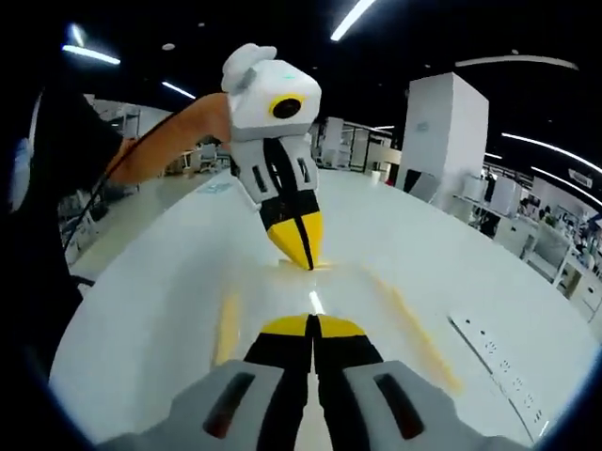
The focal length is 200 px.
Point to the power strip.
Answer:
(499, 366)

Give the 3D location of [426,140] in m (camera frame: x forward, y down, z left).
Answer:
(2.463, -1.362, -1.754)

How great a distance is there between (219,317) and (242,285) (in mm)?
67

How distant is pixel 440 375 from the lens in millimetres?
141

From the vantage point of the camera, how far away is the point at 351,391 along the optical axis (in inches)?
1.76

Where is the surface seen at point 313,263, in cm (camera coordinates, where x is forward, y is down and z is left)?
(17.4, 3.0, -0.2)

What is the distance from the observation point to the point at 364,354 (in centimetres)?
6.7

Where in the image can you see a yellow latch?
(300, 267)

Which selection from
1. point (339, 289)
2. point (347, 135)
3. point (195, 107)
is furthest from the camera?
point (347, 135)

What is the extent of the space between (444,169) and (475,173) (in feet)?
2.735

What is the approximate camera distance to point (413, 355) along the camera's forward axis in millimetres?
175

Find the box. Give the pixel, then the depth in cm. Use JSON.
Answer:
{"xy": [320, 300], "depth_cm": 26.0}

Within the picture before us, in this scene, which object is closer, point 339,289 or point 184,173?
point 339,289

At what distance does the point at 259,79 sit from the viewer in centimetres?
11.3

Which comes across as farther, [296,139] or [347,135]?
[347,135]

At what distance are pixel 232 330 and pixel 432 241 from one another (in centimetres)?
53.7

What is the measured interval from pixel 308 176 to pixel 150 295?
268 mm

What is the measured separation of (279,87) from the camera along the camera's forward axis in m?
0.118

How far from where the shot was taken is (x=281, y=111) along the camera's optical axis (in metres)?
0.138

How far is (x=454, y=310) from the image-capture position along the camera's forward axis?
0.240 m
